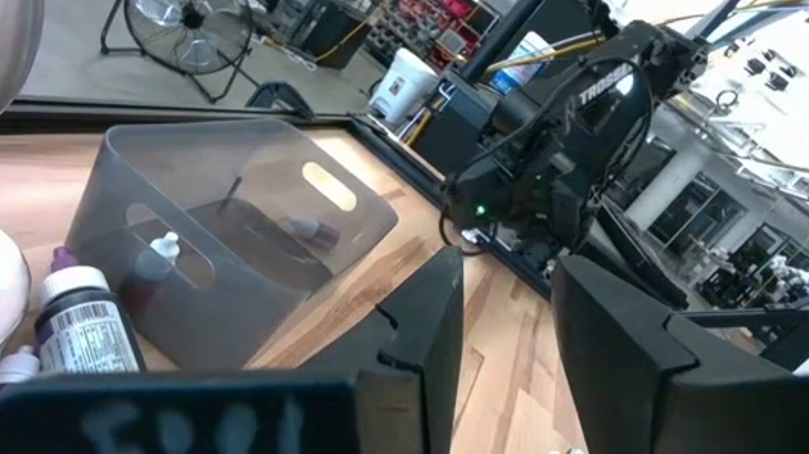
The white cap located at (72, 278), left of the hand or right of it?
Left.
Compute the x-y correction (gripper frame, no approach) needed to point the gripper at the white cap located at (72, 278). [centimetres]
19.2 centimetres to the left; 6.3 centimetres down.
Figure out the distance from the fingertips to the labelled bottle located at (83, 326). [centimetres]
20.7 centimetres.
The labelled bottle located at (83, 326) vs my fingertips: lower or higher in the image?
Lower.
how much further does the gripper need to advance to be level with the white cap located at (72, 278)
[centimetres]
10.1 centimetres.
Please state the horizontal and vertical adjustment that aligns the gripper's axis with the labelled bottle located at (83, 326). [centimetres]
17.5 centimetres to the left; 7.4 centimetres down.
